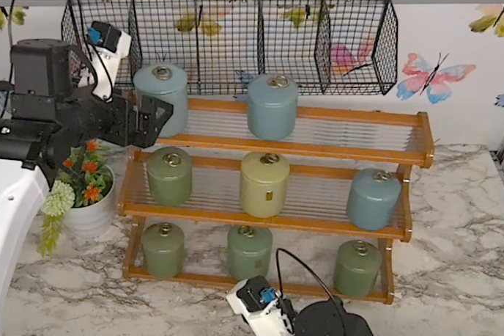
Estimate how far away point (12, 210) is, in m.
0.525
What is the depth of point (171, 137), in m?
0.853
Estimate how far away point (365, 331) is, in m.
0.546
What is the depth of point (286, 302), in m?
0.709
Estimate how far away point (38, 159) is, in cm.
56.0
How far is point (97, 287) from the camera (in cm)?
102.7
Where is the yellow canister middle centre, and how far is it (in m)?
(264, 174), 0.881 m
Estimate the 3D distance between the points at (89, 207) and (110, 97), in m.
0.354
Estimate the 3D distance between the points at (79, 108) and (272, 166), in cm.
33.8
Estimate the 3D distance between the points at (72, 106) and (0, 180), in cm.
16.1
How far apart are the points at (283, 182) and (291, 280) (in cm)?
24.3
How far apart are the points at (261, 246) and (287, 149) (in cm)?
19.7
